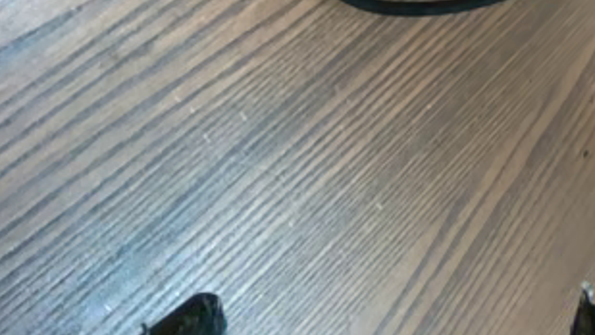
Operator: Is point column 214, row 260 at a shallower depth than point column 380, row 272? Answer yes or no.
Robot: Yes
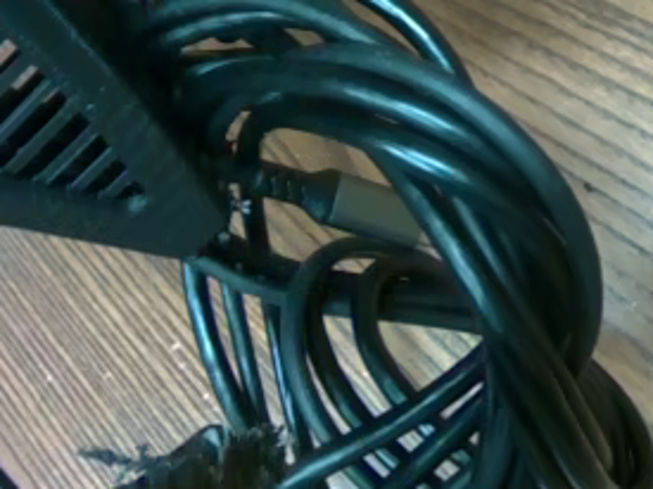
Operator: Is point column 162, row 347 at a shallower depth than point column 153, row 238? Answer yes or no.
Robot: No
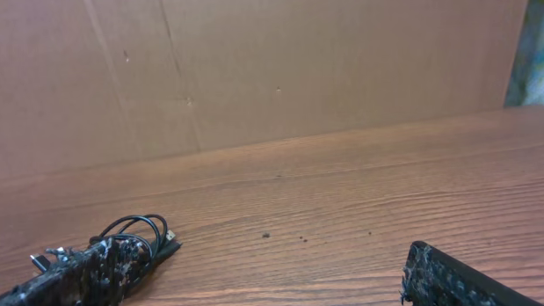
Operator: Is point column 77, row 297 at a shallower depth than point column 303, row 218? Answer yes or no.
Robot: Yes
